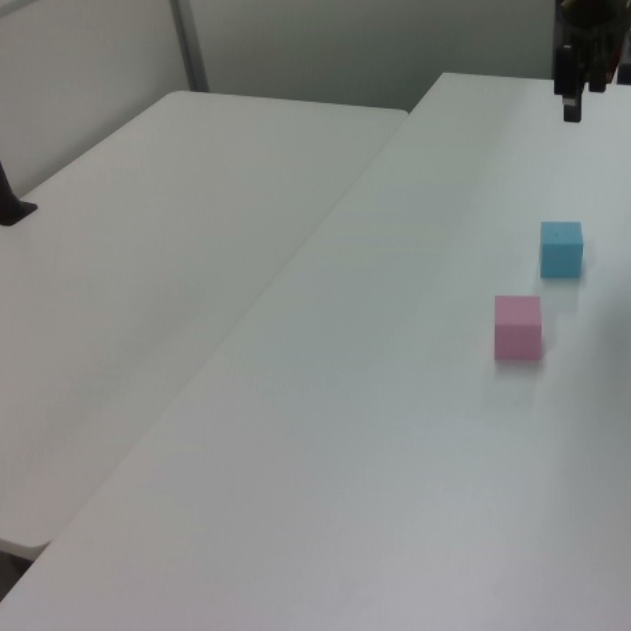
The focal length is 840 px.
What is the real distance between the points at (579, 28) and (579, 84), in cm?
6.6
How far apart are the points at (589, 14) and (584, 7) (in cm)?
1.0
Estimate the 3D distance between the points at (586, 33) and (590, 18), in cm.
2.3
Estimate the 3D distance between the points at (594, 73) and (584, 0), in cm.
14.8
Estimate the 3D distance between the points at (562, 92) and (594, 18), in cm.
9.1
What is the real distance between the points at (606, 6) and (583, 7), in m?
0.028
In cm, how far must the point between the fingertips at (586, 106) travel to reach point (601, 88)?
4.5
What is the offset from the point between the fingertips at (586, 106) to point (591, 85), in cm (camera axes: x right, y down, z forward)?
1.4, -3.4, 2.7
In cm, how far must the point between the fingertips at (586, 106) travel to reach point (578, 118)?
5.0
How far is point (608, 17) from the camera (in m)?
0.997
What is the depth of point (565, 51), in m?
0.996
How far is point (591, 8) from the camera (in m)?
0.986
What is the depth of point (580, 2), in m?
0.984
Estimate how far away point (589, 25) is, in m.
0.998
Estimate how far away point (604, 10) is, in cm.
98.9
